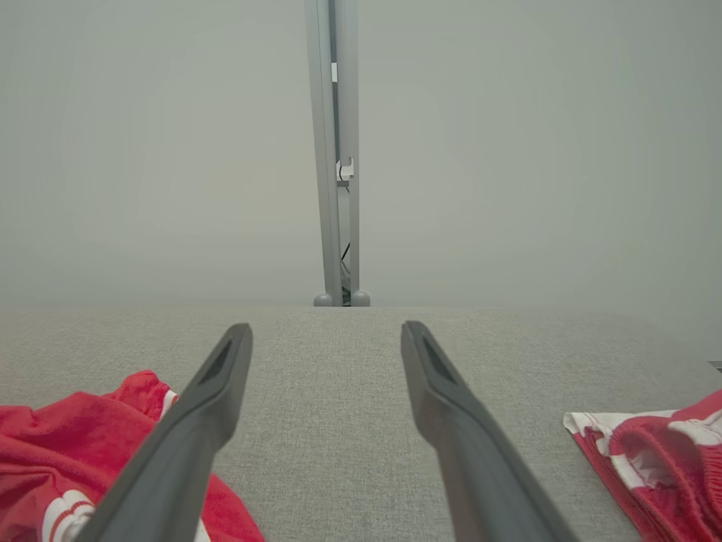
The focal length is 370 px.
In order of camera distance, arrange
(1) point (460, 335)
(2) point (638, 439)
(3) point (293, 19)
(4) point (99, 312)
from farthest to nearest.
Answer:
(3) point (293, 19) > (4) point (99, 312) > (1) point (460, 335) > (2) point (638, 439)

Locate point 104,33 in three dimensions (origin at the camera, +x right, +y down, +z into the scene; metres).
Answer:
(-0.415, -0.388, 0.550)

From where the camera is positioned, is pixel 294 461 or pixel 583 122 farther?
pixel 583 122

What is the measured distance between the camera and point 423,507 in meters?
0.219

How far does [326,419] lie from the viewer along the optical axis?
278mm

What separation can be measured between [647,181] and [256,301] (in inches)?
28.93

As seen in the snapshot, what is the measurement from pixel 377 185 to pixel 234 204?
267 mm

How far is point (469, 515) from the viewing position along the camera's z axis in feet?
0.209

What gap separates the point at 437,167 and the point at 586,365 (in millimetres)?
413

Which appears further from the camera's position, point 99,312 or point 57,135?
point 57,135

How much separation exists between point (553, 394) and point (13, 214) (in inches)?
36.68

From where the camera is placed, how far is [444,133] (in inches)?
25.20

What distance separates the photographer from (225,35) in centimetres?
56.7

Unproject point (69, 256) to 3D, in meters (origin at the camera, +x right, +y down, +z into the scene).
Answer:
(-0.597, -0.030, 0.696)

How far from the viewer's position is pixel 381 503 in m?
0.221

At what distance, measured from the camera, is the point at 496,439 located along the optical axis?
71 mm

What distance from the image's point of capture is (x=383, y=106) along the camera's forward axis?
0.625 metres

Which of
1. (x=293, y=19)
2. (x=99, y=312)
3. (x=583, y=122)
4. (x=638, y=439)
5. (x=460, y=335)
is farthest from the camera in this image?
(x=583, y=122)

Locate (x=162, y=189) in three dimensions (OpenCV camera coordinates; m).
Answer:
(-0.371, -0.152, 0.656)

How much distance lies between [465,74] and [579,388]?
0.495 metres

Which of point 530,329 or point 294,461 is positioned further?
point 530,329

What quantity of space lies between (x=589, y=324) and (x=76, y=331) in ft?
1.917

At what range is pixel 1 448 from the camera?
0.161m
